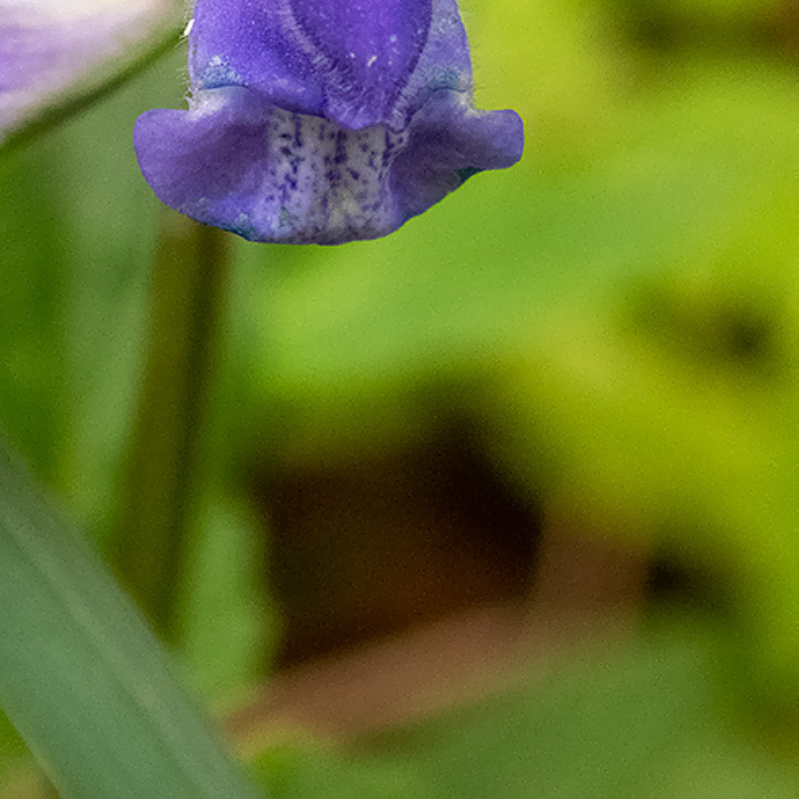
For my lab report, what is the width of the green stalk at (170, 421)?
0.2 cm
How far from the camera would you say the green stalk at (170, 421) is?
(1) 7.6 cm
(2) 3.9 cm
1
